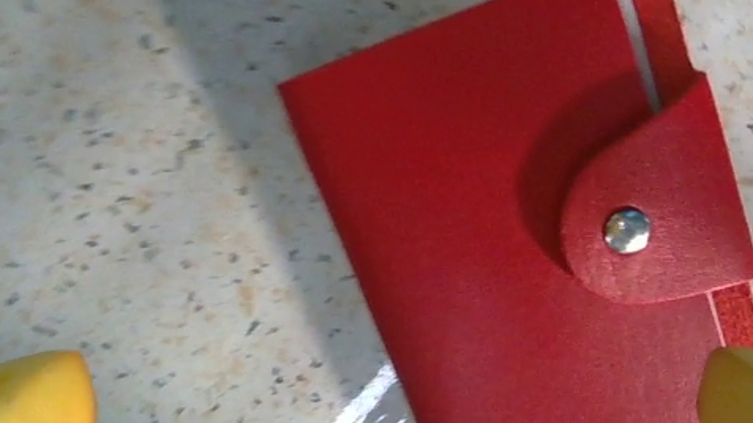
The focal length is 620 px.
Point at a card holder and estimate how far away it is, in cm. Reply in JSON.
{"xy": [479, 272], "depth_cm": 13.1}
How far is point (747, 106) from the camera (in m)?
0.141
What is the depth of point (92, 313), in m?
0.147
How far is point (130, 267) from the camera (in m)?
0.145
